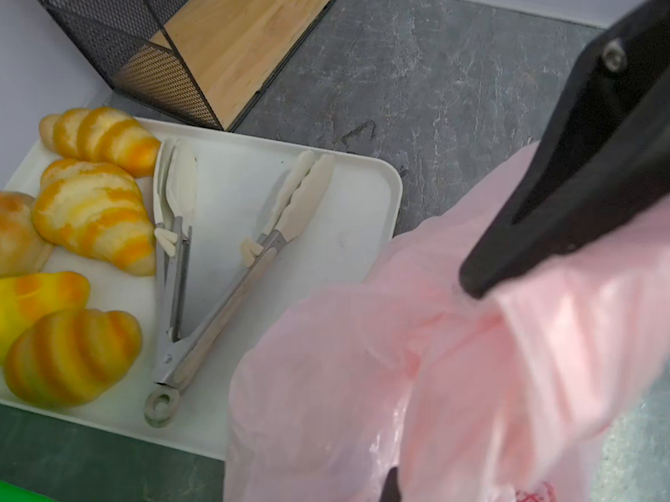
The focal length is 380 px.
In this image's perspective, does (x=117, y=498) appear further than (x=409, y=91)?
No

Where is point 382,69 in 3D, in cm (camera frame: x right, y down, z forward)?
(5.9, -19.6, 45.2)

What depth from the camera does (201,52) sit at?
19.08 inches

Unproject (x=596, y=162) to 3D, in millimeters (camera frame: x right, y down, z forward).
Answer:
(44, -14, 58)

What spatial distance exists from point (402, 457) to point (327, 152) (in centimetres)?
34.5

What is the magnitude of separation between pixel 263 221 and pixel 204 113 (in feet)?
0.41

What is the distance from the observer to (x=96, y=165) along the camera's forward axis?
0.40m

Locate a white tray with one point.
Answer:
(269, 183)

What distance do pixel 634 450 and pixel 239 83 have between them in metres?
0.50

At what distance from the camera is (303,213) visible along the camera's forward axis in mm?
359

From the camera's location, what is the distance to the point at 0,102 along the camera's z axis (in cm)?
44.7

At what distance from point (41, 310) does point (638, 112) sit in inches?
16.27

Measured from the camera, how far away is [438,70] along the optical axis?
439 millimetres

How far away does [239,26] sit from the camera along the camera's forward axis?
497 mm

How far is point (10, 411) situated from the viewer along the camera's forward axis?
1.157 ft

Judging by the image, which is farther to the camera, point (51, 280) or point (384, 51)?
point (384, 51)

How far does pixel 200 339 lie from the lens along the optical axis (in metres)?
0.31

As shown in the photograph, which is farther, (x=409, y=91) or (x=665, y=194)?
(x=409, y=91)
